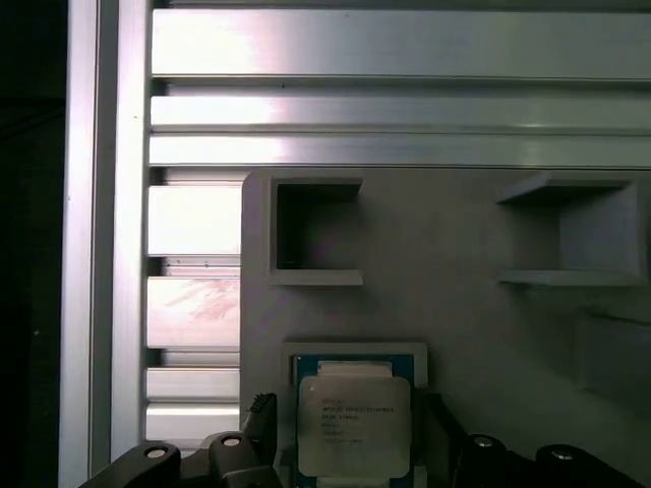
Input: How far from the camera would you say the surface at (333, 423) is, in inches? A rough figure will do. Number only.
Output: 6
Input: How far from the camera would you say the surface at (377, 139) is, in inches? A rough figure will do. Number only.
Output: 7
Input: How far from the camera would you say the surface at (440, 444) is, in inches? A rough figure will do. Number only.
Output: 5
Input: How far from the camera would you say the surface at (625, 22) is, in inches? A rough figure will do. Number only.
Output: 7
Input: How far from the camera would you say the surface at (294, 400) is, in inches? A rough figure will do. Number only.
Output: 6
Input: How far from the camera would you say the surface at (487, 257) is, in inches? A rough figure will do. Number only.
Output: 7
